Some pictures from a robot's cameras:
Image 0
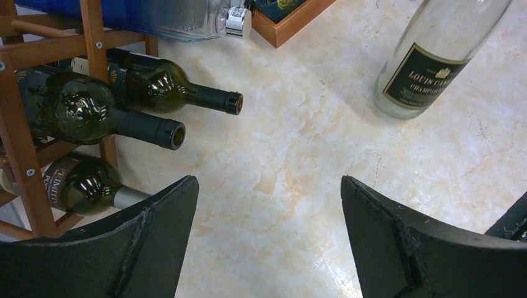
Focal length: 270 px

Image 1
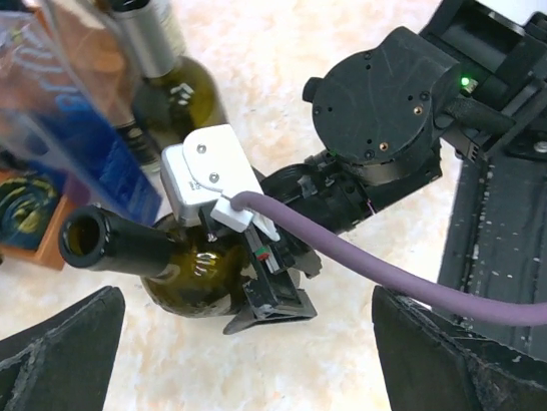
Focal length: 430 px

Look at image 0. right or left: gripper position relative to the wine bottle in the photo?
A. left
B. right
A
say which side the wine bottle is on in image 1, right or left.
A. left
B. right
A
